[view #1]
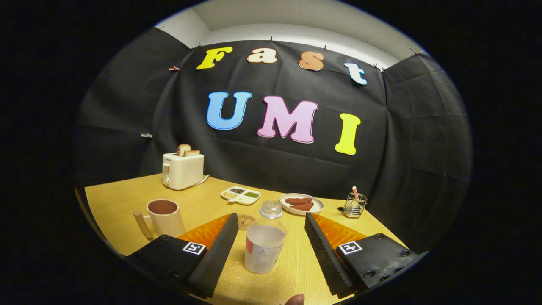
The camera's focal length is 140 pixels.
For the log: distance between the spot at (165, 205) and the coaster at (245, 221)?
around 22.9 centimeters
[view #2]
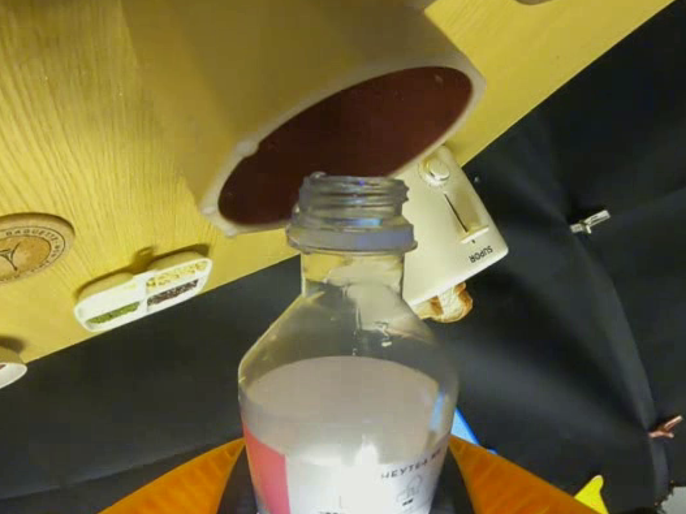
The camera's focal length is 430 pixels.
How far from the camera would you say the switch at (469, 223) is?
around 44.6 centimeters
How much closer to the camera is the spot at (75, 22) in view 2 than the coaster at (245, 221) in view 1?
24.6 centimeters
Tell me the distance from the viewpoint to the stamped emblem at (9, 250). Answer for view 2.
around 21.4 centimeters
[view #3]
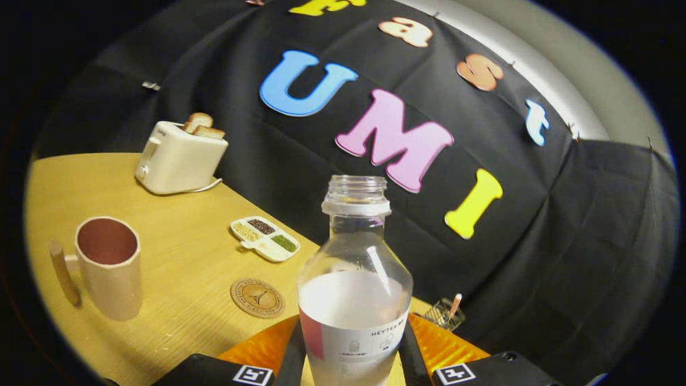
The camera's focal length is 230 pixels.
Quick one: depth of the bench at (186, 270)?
around 26.1 centimeters
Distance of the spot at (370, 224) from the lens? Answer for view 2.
around 9.4 centimeters
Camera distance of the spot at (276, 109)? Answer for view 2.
around 6.7 centimeters
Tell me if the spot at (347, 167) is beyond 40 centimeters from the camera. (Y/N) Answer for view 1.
Y
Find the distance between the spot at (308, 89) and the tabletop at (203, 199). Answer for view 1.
around 93.1 centimeters
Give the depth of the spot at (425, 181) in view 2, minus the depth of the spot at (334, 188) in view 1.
-35.7 centimeters
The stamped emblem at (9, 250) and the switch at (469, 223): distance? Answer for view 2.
around 42.3 centimeters
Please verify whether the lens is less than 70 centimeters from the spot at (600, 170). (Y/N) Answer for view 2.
N
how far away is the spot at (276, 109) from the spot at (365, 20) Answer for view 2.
around 2.6 centimeters
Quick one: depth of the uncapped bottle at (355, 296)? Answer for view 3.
around 8.5 centimeters
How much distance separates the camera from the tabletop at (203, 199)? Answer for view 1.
around 46.2 centimeters
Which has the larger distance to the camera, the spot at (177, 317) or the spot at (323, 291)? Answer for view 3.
the spot at (177, 317)
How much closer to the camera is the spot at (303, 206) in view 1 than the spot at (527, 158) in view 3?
22.6 centimeters
